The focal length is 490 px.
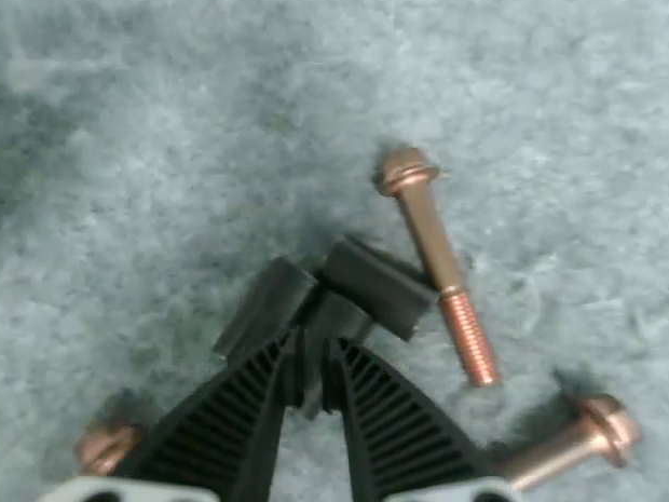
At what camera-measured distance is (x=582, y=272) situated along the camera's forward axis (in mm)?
150

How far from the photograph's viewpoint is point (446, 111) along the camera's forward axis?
0.557ft

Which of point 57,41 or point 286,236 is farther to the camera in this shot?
point 57,41

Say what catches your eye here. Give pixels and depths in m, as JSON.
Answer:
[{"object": "copper bolt", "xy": [435, 262], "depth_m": 0.145}]

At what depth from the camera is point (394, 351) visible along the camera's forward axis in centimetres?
14.7

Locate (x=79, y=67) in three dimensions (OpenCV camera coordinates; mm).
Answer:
(-94, -68, 183)

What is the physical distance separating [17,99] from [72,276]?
7.4 cm

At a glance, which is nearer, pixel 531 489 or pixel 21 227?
pixel 531 489

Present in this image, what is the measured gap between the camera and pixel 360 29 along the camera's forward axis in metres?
0.181

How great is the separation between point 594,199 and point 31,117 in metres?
0.197

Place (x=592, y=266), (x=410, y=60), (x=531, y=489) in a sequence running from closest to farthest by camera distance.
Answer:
(x=531, y=489) → (x=592, y=266) → (x=410, y=60)

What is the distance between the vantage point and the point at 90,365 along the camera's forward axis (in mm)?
151

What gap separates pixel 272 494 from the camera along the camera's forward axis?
0.138 m

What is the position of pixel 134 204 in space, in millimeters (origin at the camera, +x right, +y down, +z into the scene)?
(-67, -16, 166)

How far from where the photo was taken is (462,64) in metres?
0.175

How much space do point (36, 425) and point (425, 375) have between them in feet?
0.384

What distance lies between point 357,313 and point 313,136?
0.220 ft

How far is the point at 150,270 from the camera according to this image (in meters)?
0.159
